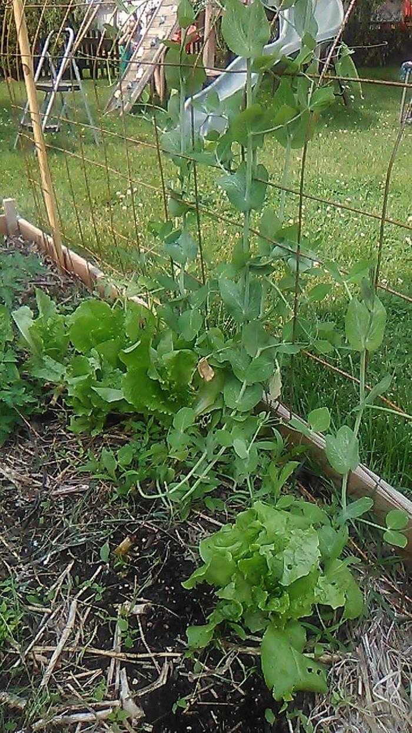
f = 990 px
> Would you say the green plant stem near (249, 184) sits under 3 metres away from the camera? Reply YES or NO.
YES
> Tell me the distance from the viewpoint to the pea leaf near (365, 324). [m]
1.183 metres
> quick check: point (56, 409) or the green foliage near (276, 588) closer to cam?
the green foliage near (276, 588)
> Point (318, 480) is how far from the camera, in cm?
153.6 centimetres
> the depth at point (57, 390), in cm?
171.0 centimetres
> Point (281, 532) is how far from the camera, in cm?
125.1 centimetres
